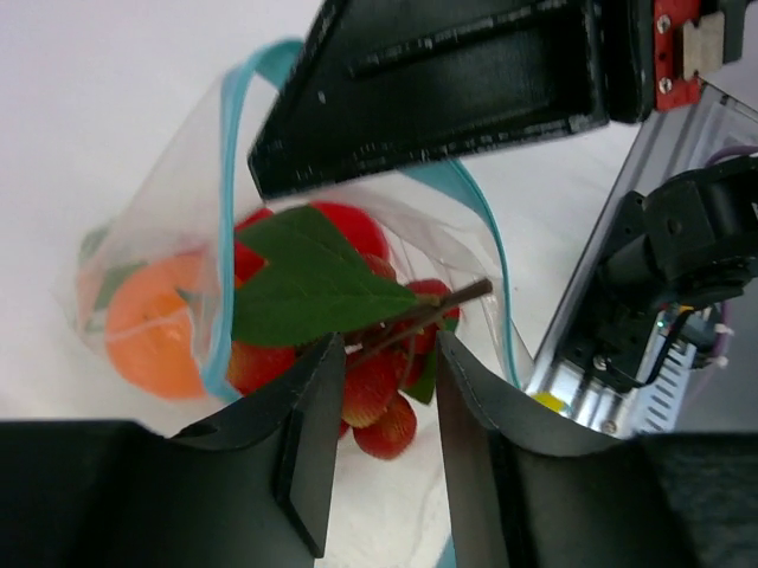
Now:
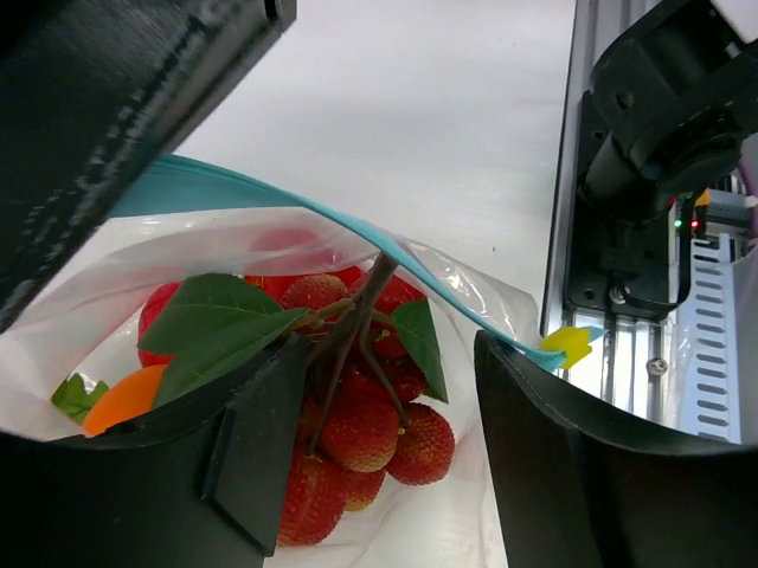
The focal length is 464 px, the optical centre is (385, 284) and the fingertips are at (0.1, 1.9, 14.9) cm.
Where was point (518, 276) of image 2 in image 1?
[528, 318]
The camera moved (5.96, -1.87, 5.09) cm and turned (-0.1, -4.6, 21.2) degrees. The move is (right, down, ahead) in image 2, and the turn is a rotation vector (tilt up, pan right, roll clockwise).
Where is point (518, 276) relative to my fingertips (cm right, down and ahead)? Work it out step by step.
In image 1: (528, 318)
Lens distortion: small
Without the rotation = (528, 318) rotated by (0.1, 4.6, -21.2) degrees = (572, 256)
Shift in x = 572 - 518 = 54 px
Pixels from centre = 572 - 385 = 187 px
Depth = (focal length × move right - pixels from centre × move ahead) / shift = (464 × 5.96 - 187 × 5.09) / 54 = (2765.44 - 951.83) / 54 = 1813.61 / 54 = 33.6 cm
Right of the camera = (x - centre x) × depth / focal length = (518 - 385) × 33.6 / 464 = 9.6 cm
Down from the camera = (y - centre y) × depth / focal length = (276 - 284) × 33.6 / 464 = -0.6 cm
Offset = (right, down, depth) - fingertips = (9.6, -0.6, 33.6) - (0.1, 1.9, 14.9) = (9.5, -2.5, 18.7) cm
Between the fingers? no
